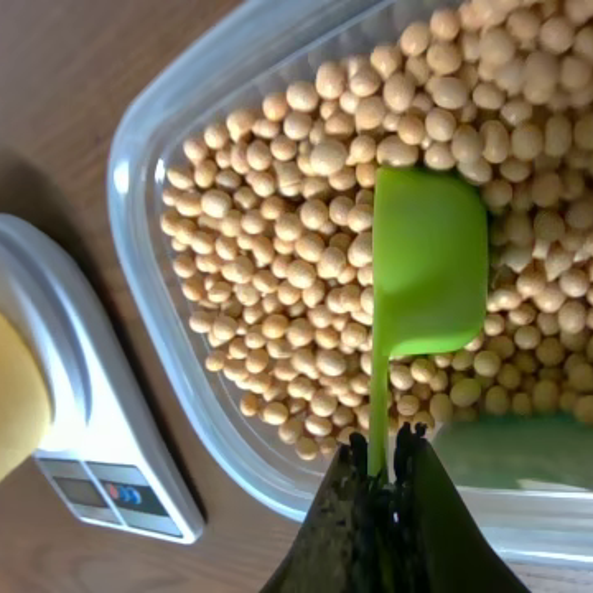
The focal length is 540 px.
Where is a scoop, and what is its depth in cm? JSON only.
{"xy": [430, 216], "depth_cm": 10.7}
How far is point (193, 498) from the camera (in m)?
0.322
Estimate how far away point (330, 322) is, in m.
0.137
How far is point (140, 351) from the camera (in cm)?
29.8
